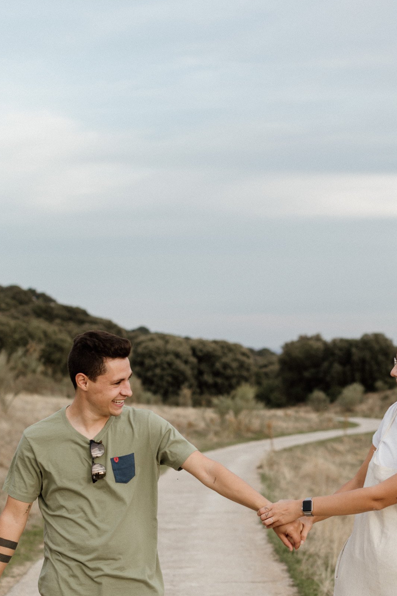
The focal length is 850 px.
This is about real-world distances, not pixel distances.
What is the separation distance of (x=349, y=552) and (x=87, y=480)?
1048mm

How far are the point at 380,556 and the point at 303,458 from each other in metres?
21.9

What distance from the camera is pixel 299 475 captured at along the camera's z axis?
20525 millimetres

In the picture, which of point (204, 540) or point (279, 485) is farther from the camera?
point (279, 485)

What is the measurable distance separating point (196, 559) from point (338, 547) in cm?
170

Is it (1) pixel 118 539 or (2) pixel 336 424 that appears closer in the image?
(1) pixel 118 539

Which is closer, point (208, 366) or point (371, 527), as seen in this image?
point (371, 527)

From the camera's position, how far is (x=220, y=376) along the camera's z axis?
5938 cm

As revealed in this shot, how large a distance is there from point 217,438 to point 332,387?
36.4 meters

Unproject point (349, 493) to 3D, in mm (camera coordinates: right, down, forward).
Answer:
(570, 738, 3156)

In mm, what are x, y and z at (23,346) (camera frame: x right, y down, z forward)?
(-9712, 2722, 47721)

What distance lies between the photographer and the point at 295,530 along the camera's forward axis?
12.7ft

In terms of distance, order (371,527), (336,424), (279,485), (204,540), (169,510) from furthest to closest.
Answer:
(336,424), (279,485), (169,510), (204,540), (371,527)

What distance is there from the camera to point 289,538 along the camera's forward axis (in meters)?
3.95

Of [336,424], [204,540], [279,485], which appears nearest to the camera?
[204,540]

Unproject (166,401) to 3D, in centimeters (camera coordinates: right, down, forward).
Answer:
(-199, 654, 5355)

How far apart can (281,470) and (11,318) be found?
51.1 metres

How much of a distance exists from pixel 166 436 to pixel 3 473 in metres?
13.5

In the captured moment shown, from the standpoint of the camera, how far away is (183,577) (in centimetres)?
841

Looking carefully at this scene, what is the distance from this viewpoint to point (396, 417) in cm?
335

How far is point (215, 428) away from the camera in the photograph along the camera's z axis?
33.9 metres

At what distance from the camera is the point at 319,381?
6755cm

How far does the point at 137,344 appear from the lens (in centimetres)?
5952
